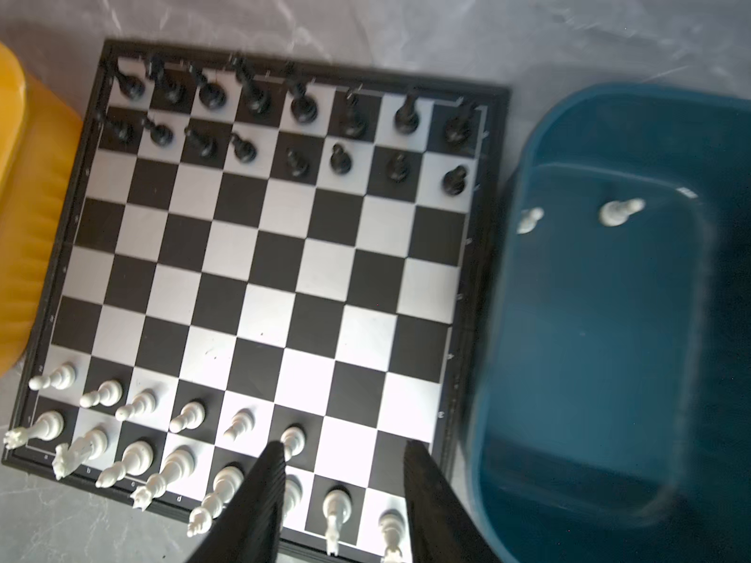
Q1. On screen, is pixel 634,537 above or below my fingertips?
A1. In the frame, pixel 634,537 is below the fingertips.

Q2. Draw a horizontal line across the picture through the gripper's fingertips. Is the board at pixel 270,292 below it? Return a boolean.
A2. False.

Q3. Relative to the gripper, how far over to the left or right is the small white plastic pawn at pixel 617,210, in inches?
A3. 7.3 in to the right.

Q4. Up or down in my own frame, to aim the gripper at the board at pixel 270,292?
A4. In the gripper's frame, the vertical direction toward the board at pixel 270,292 is down.

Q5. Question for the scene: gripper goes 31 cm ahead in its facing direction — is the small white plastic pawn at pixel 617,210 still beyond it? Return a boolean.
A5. false

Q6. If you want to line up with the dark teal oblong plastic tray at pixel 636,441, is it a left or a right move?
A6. right

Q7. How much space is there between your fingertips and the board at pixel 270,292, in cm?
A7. Roughly 14.6 cm.

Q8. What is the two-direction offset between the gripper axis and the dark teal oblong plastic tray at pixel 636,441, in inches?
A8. It's 7.7 in to the right and 3.9 in down.

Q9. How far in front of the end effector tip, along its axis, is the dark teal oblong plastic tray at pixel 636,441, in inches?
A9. 3.1 in or so.

